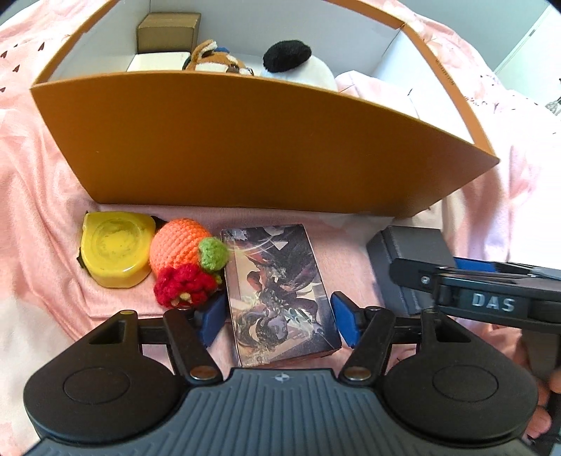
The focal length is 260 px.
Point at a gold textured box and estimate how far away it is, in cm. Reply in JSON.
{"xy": [162, 32], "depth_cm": 17.7}
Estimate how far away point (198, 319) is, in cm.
10.3
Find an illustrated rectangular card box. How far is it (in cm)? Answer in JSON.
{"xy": [283, 320], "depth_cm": 14.3}
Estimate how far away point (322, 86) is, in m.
0.160
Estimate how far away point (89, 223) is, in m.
0.138
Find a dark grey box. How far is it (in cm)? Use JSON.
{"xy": [421, 244], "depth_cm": 19.1}
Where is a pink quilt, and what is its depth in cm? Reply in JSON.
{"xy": [495, 206], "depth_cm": 19.4}
